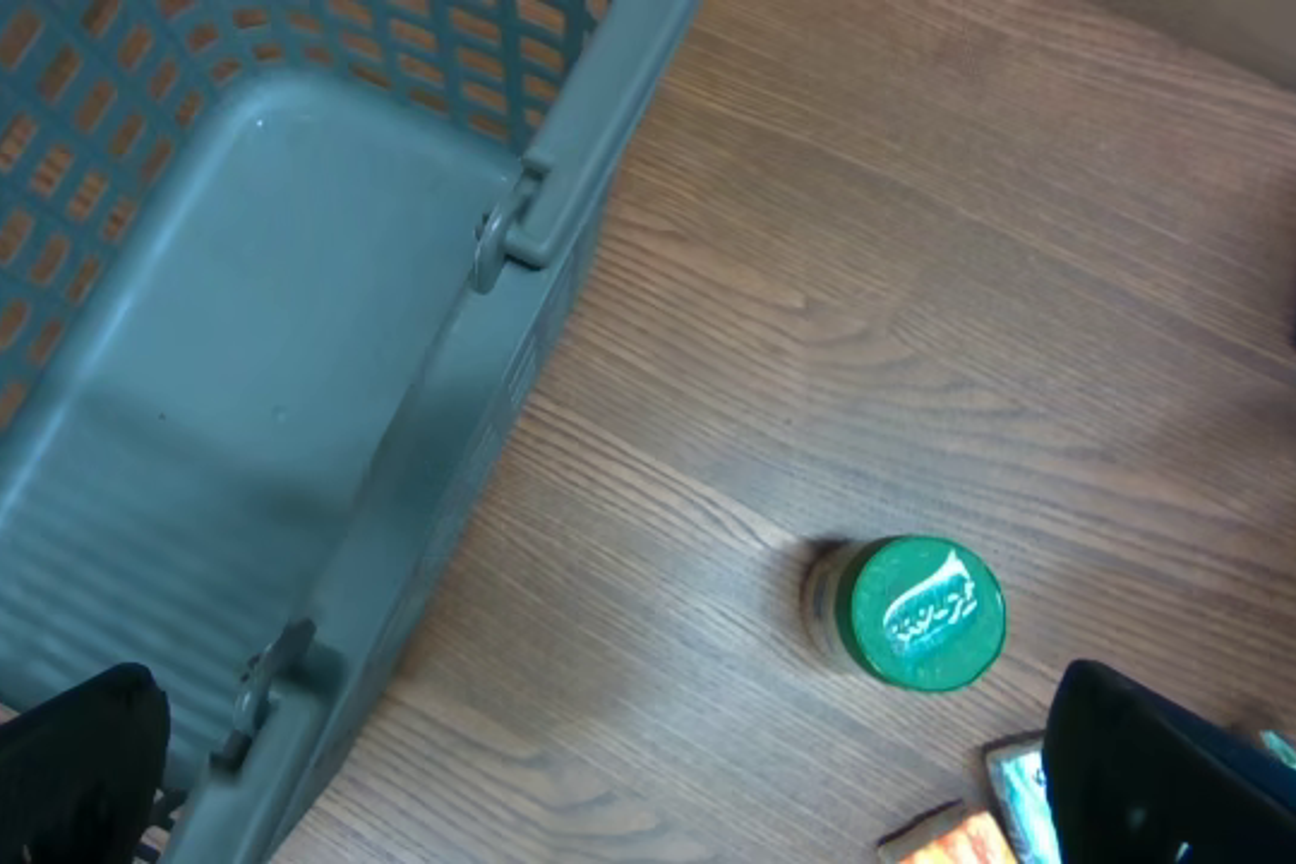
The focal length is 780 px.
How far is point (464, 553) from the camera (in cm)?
41.8
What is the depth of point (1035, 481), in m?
0.418
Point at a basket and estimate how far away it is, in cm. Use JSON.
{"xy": [207, 224], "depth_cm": 44.2}
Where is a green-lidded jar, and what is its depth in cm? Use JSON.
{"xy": [901, 591], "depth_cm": 32.6}
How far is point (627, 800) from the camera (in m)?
0.394
